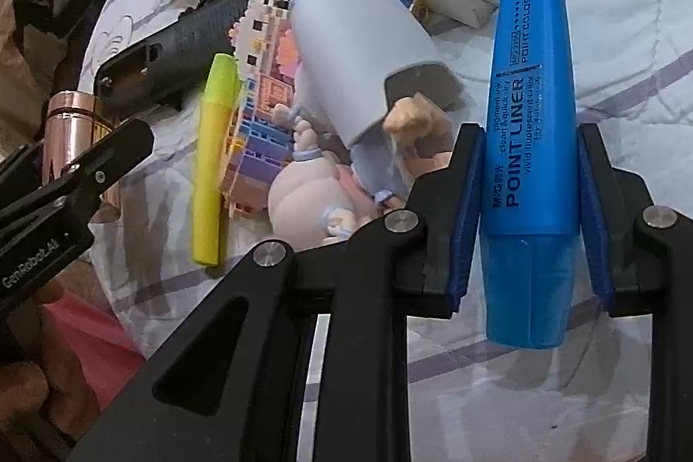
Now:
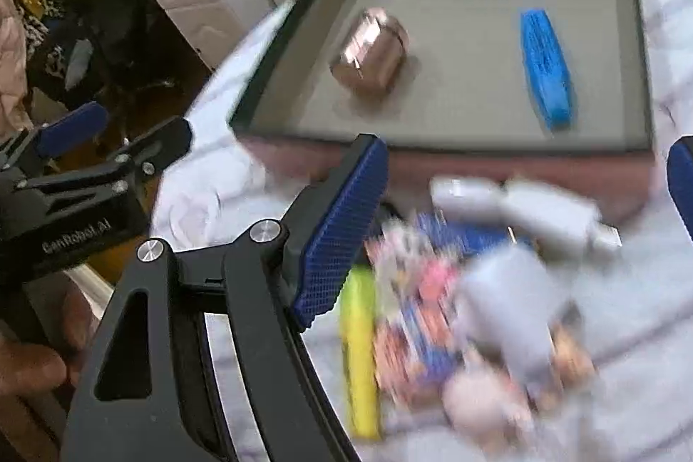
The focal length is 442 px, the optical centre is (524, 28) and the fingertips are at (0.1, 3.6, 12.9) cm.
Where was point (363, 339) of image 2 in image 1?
[212, 139]
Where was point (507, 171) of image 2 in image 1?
out of view
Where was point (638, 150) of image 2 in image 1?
out of view
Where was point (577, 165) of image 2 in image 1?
out of view
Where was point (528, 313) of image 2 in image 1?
[356, 56]
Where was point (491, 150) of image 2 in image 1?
out of view
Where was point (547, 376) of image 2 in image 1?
[386, 159]
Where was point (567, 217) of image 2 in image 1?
out of view
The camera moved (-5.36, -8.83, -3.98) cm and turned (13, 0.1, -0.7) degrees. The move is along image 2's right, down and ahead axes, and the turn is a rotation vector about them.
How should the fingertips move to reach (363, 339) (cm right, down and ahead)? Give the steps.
Match in image 1: (212, 139)
Lens distortion: too large to triangulate
Depth: about 18.2 cm
Right of the camera: about -8.7 cm
Down from the camera: about 16.8 cm
Offset = (right, down, depth) - fingertips = (-8.7, 16.8, 18.2) - (0.1, 3.6, 12.9) = (-8.8, 13.2, 5.3) cm
If I closed now, would that point be between the fingertips? no
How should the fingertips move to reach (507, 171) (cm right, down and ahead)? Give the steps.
Match in image 1: out of view, so can't triangulate
Depth: about 22.6 cm
Right of the camera: about -0.9 cm
Down from the camera: about 7.6 cm
Offset = (right, down, depth) - fingertips = (-0.9, 7.6, 22.6) - (0.1, 3.6, 12.9) = (-1.0, 4.0, 9.7) cm
If I closed now, would that point be between the fingertips? no
